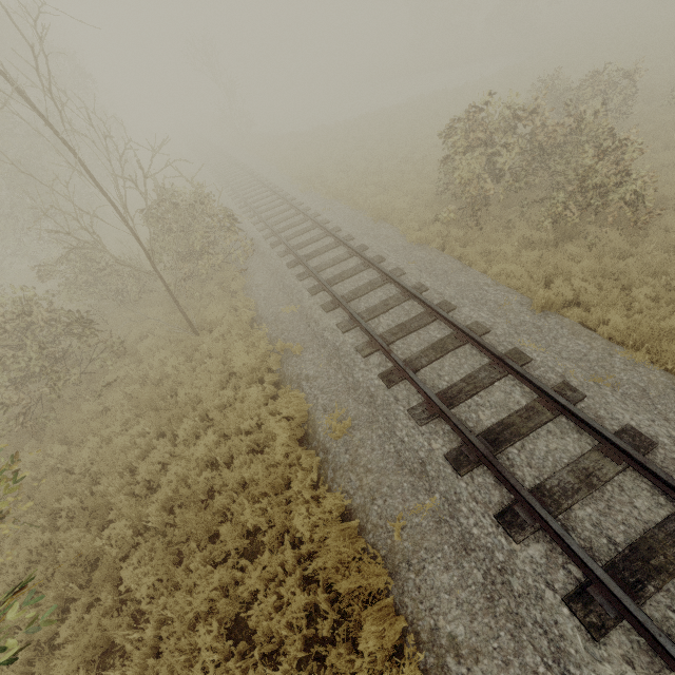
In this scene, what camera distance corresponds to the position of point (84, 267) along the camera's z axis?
11.0m

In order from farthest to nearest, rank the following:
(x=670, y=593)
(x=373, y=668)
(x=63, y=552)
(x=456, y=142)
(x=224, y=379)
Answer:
(x=456, y=142), (x=224, y=379), (x=63, y=552), (x=373, y=668), (x=670, y=593)

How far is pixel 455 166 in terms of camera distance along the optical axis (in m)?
10.1

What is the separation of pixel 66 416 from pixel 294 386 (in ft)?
19.6

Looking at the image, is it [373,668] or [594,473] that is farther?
[594,473]

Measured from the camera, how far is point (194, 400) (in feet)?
28.0

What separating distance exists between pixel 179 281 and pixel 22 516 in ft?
23.9

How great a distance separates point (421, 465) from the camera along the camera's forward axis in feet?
17.8

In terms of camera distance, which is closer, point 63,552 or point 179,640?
point 179,640

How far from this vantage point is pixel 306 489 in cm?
601

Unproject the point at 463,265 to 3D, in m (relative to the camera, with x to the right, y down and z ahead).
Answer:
(3.49, -2.00, 9.34)

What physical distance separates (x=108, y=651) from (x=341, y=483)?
4312mm

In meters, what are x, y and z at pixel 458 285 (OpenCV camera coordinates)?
(3.09, -1.34, 8.64)

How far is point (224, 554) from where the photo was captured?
17.6ft

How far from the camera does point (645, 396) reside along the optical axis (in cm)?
542

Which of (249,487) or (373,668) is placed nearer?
(373,668)

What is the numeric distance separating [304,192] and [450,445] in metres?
15.1

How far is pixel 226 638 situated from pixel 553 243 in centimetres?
1119

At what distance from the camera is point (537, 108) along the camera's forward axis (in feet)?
30.0

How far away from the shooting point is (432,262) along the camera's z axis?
9.69m

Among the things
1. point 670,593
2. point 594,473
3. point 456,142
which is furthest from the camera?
point 456,142
